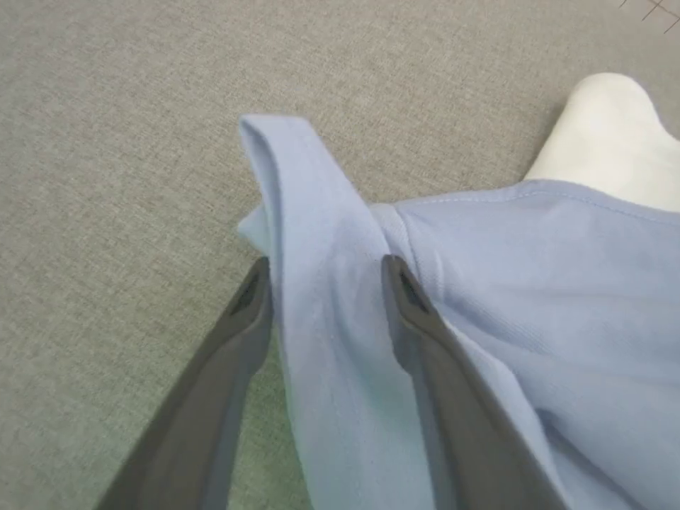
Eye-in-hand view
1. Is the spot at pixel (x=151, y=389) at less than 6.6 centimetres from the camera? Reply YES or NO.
NO
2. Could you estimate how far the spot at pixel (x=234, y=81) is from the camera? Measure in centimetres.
15.6 centimetres
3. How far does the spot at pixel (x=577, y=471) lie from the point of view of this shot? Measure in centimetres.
12.6 centimetres
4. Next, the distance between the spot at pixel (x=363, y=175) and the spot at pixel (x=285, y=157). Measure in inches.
1.7 inches
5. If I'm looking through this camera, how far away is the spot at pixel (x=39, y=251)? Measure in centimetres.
11.8 centimetres
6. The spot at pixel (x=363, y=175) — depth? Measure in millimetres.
149 millimetres
